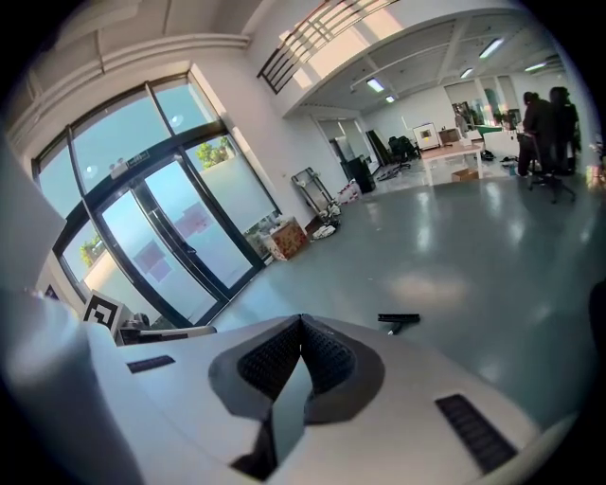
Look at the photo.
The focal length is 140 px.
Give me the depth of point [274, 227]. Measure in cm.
225.6 cm

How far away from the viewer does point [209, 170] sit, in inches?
71.3 in

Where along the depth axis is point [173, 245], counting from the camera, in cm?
153.7 cm

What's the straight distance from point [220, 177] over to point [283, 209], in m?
1.181 m

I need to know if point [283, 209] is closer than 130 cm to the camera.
nope

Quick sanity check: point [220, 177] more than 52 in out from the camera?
yep

